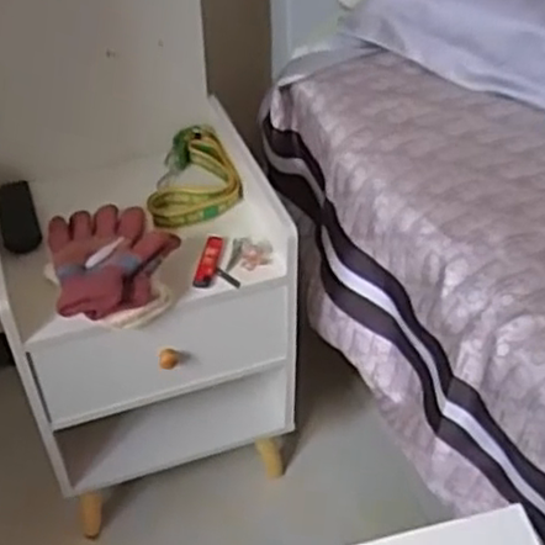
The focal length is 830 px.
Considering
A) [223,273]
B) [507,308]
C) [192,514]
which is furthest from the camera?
[192,514]

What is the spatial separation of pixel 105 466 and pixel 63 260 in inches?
12.71

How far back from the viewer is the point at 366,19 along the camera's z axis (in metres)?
0.998

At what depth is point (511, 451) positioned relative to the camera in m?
0.757

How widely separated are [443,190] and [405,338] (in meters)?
0.164

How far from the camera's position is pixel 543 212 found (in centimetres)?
81.0

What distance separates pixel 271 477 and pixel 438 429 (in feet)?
1.326

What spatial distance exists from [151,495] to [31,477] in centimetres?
16.8

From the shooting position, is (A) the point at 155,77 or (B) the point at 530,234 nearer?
(B) the point at 530,234

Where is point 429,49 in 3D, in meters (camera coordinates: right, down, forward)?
(0.178, -0.252, 0.976)

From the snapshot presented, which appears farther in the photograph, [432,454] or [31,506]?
[31,506]

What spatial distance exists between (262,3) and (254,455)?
61.1 cm

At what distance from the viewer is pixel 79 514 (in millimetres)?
1093

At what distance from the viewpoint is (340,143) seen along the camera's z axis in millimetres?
935

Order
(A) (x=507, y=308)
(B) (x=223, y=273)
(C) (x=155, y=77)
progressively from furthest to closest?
(C) (x=155, y=77)
(B) (x=223, y=273)
(A) (x=507, y=308)

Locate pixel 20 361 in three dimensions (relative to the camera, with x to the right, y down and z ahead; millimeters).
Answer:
(-267, 94, 852)

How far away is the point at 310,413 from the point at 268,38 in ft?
1.786

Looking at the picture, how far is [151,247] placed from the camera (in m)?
0.877

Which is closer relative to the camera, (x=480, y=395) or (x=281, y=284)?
(x=480, y=395)

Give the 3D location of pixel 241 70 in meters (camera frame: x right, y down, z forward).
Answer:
(-0.042, -0.262, 1.097)

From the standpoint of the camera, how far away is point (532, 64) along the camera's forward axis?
36.07 inches

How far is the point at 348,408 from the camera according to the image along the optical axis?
1.239 metres

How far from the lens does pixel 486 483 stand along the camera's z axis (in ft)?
2.723
